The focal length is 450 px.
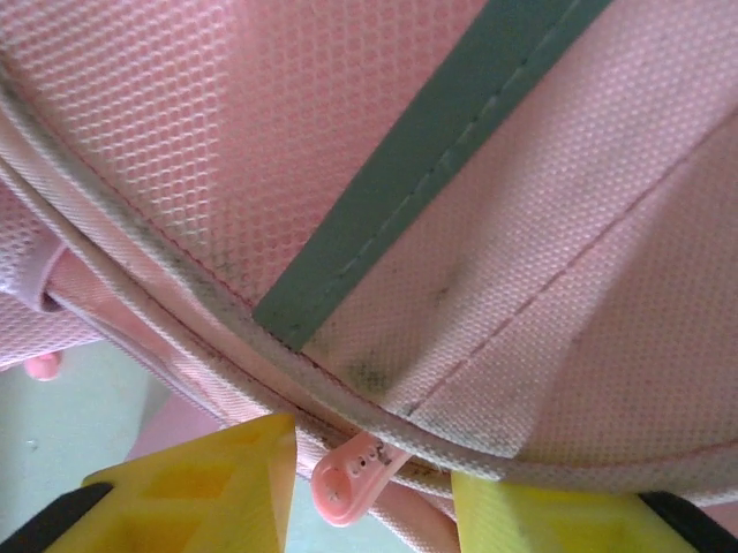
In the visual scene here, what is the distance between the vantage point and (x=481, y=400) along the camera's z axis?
71mm

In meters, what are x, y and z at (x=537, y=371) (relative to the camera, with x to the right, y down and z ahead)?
(0.027, 0.015, 0.070)

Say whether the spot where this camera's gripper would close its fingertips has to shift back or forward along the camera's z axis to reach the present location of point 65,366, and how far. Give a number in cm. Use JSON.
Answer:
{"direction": "forward", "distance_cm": 10.5}

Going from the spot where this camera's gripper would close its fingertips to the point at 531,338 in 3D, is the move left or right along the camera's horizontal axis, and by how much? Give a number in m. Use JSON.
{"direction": "right", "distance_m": 0.023}

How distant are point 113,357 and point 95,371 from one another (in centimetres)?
1.2

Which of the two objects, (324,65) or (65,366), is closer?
(324,65)

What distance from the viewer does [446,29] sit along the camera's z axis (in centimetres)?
6.1

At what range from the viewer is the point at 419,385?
7.2 centimetres

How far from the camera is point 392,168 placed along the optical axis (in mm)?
65

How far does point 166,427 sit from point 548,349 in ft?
0.581

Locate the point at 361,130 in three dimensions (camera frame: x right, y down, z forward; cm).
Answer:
(-0.1, -2.1, 6.6)

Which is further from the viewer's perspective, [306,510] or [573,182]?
[306,510]

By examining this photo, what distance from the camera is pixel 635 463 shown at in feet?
0.221

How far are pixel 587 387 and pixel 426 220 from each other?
0.037 meters

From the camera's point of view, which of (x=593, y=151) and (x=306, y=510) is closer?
(x=593, y=151)

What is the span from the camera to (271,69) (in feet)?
0.222

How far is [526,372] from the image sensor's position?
0.070 metres

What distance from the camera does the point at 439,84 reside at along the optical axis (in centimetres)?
6.1

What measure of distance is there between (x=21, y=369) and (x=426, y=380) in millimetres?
212

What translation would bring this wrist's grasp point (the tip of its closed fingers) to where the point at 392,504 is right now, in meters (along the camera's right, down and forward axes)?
(0.004, 0.015, 0.003)

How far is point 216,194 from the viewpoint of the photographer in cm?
7.4

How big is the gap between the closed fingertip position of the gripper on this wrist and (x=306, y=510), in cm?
11.7

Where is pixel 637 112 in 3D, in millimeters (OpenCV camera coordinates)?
(37, -22, 61)

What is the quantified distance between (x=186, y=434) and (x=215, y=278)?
144 millimetres
